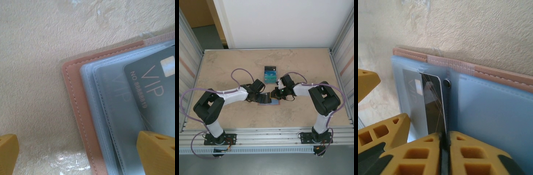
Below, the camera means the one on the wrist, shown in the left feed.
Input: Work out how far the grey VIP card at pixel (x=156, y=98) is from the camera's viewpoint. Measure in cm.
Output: 9.6 cm
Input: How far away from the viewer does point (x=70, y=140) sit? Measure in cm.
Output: 10.4 cm
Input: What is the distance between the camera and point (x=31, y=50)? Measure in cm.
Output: 9.5 cm
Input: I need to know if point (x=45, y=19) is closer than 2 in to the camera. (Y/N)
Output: N
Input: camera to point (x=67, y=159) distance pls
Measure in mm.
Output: 106 mm
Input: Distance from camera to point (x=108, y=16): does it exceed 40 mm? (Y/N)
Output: Y
